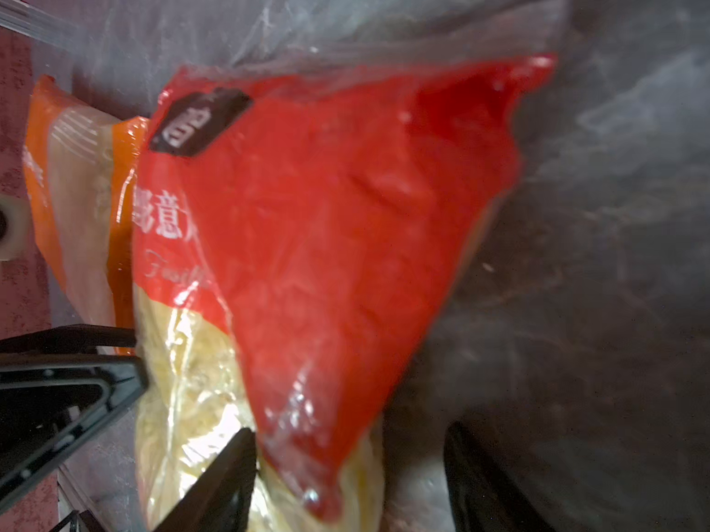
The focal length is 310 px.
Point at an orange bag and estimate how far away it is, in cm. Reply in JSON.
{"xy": [81, 146], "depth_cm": 21.1}
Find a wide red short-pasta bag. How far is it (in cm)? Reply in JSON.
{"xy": [320, 186], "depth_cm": 6.8}
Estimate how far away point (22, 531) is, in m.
0.499
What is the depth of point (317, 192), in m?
0.068
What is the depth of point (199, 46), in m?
0.181
